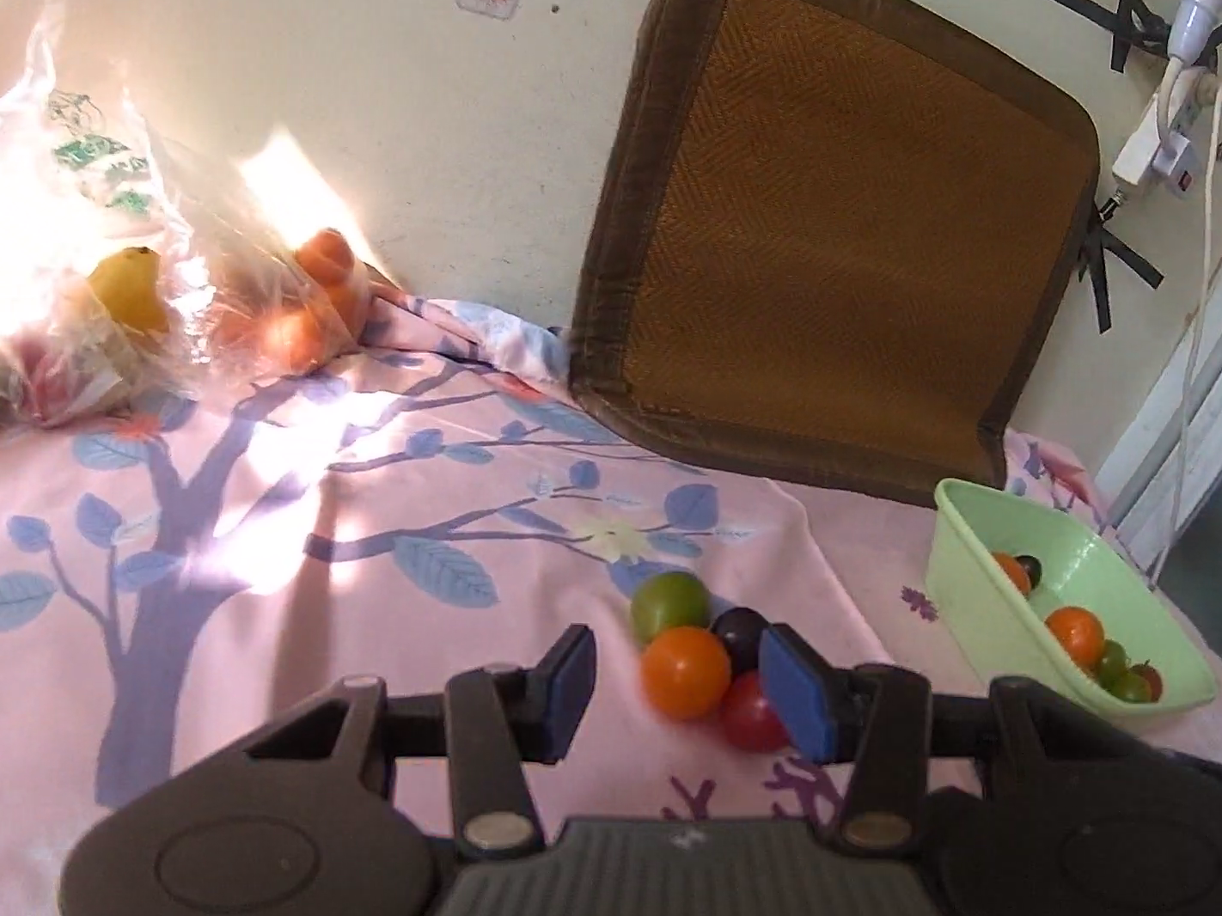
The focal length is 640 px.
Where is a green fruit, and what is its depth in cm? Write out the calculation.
Position in the image: (674, 599)
Opposite edges: (631, 615), (708, 592)
Size in pixels = √((708 - 631)² + (615 - 592)²) = 80 px
True size ≈ 2.9 cm
Depth = focal length × true size / size in pixels = 640 × 2.9 / 80 = 23.2 cm
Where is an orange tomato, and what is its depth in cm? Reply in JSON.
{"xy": [1080, 634], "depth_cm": 28.8}
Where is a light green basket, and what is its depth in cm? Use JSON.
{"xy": [998, 630], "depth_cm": 27.3}
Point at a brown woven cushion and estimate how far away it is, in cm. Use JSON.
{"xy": [836, 235], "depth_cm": 39.5}
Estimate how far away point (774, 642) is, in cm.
13.5
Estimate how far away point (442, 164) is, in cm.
32.4
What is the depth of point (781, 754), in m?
0.209
